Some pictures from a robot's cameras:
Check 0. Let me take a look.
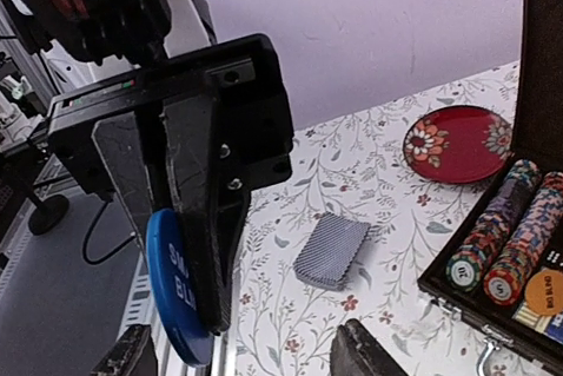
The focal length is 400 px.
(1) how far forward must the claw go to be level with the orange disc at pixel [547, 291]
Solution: 12.3 cm.
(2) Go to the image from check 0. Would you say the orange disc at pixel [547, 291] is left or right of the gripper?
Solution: Right.
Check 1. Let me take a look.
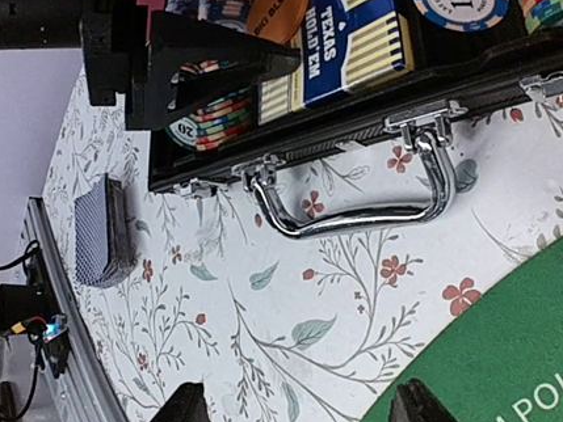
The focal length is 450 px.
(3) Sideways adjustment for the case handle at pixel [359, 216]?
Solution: Right by 2.8 cm.
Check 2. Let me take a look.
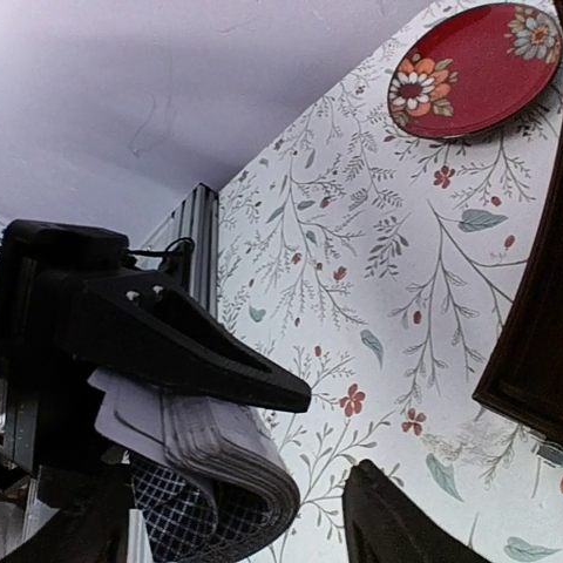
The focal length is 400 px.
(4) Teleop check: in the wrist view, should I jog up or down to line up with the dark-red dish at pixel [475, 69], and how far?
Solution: Up by 13.2 cm.
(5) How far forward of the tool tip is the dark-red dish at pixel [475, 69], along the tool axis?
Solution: 22.5 cm.
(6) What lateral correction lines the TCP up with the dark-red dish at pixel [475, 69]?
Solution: Right by 19.1 cm.
